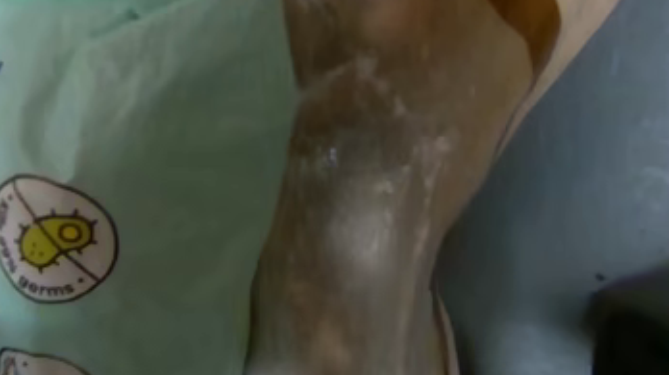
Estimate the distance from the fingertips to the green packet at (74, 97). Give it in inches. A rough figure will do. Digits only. 2
